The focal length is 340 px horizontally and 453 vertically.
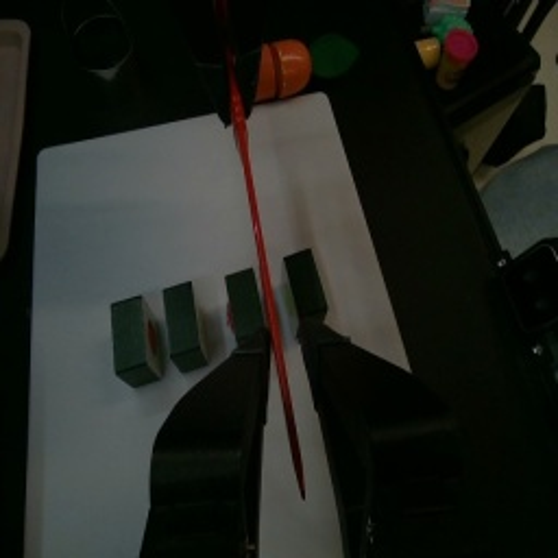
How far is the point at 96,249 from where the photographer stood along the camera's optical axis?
26.4 centimetres

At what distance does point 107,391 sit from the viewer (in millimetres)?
233

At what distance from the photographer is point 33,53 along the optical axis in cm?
32.5

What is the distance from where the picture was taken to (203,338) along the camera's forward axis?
230 mm

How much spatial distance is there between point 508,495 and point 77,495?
286mm

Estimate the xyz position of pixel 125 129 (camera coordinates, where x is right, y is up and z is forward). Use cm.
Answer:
(-13.9, 10.5, 30.1)

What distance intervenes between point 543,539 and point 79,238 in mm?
370

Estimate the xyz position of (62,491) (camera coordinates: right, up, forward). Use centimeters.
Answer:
(-13.9, -9.9, 21.3)

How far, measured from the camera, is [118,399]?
0.759 feet

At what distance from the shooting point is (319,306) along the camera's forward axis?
22.2cm

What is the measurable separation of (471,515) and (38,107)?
1.410 feet

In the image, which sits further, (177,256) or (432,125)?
(432,125)

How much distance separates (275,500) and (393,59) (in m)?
0.330

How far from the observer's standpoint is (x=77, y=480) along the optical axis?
21.5cm

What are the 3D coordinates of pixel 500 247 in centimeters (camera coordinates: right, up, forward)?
(19.1, 2.5, 28.8)

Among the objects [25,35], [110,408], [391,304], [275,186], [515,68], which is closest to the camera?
[110,408]

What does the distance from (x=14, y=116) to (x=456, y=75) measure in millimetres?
566

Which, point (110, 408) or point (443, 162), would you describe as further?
point (443, 162)

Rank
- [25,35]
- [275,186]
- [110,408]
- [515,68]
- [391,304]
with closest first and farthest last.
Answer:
[110,408]
[391,304]
[275,186]
[25,35]
[515,68]

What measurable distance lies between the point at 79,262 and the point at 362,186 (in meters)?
0.238

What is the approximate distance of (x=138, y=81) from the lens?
1.046 feet

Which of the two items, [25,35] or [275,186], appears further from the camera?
[25,35]

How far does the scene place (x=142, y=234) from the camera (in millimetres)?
270
